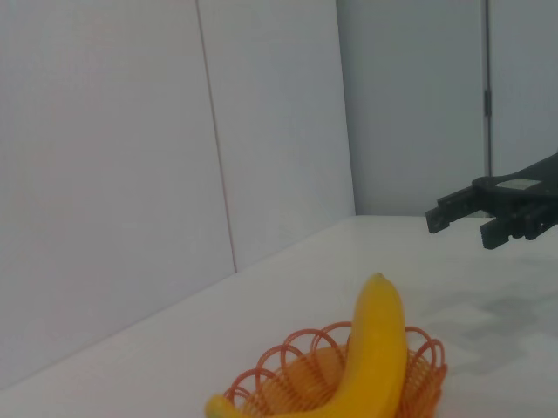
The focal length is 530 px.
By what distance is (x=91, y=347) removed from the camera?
55.3 cm

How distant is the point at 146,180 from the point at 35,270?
15.5cm

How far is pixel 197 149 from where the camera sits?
663 mm

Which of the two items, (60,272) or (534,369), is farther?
(60,272)

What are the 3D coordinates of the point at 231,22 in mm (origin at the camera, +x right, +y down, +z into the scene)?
(-55, -250, 706)

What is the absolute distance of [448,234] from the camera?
0.81 metres

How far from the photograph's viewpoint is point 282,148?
810 millimetres

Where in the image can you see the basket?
(297, 383)

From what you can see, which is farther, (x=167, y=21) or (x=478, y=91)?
(x=478, y=91)

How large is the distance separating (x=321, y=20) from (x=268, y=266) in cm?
42.8

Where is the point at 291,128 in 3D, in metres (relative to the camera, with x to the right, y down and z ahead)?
(0.029, -0.130, 0.830)

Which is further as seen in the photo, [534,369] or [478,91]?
[478,91]

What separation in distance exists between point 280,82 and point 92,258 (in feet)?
1.32

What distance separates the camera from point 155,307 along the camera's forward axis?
2.043ft

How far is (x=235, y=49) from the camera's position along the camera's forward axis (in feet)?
2.35

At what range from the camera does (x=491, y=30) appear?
0.84 metres

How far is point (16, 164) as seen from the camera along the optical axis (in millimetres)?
481

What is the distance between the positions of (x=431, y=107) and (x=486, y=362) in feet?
1.87
